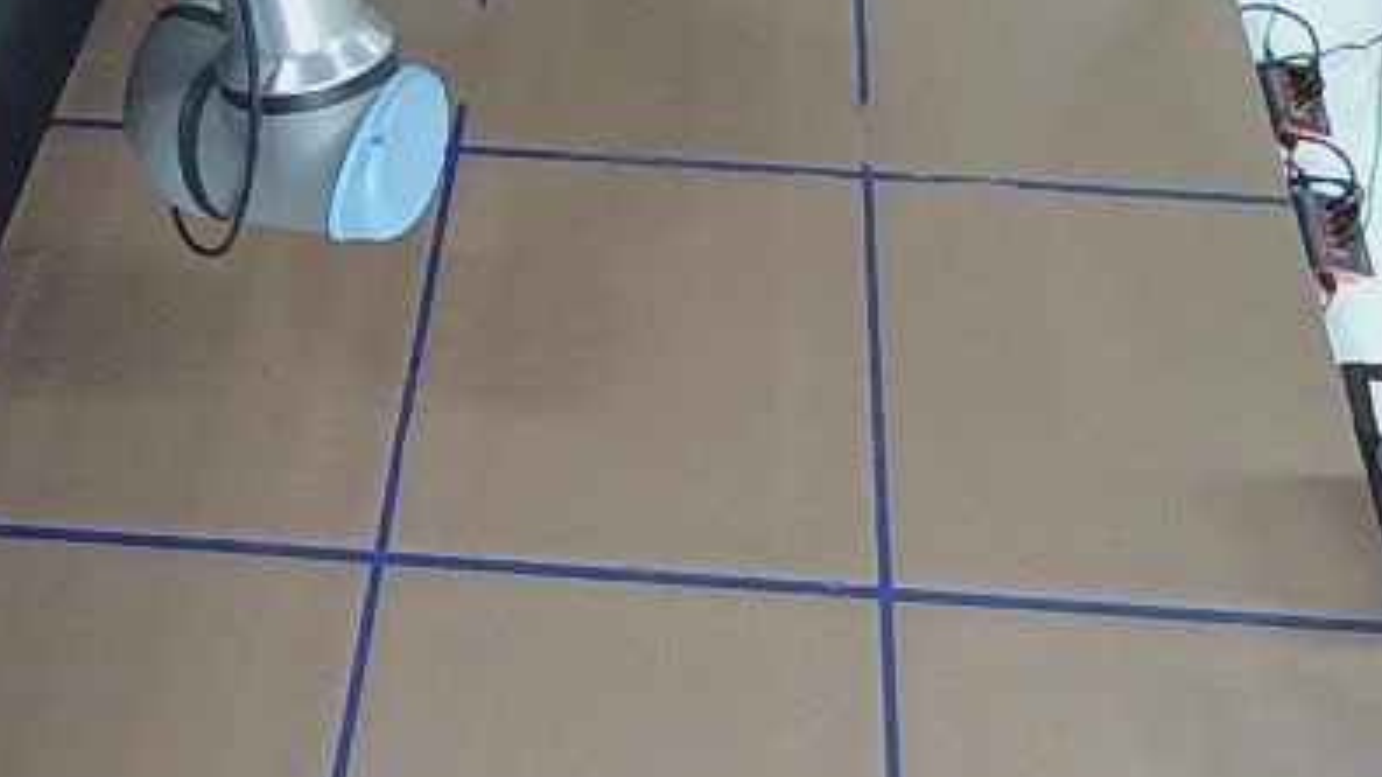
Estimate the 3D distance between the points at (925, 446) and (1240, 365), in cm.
29.3
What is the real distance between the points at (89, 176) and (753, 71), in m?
0.655
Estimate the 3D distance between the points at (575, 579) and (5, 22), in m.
0.853
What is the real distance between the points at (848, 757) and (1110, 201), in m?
0.574
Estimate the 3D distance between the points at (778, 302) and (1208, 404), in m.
0.372
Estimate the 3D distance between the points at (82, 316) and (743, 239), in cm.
59.7
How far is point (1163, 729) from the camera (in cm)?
94.8
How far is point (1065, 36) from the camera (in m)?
1.342
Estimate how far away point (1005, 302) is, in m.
1.158
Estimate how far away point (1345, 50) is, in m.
1.452
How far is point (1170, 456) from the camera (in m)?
1.071
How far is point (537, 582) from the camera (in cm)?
100.9
